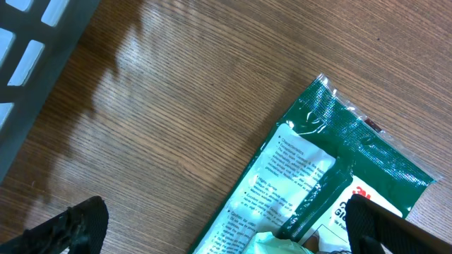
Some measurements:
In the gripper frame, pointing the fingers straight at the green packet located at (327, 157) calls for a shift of 7.9 centimetres to the right and 2.7 centimetres down.
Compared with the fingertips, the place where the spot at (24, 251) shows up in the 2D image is lower.
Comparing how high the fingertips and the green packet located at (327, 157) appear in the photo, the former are lower.
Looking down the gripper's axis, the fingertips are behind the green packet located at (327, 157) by 7.9 centimetres.
